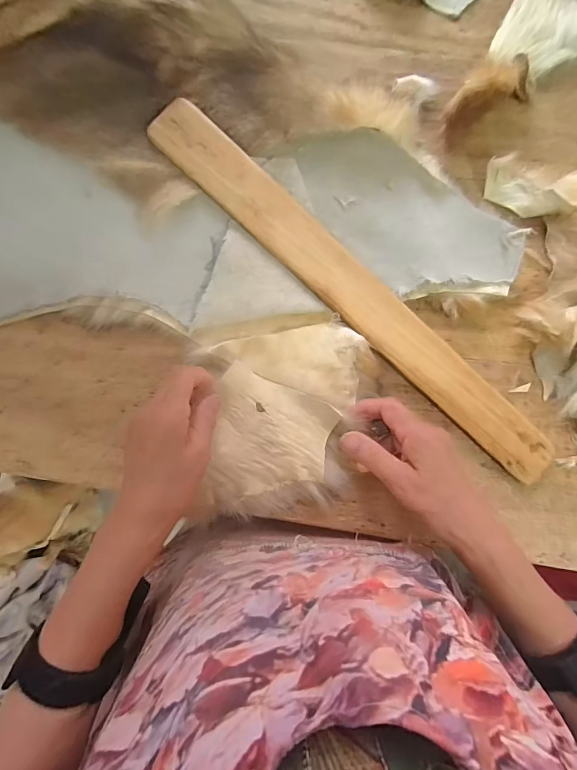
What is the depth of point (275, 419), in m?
0.354
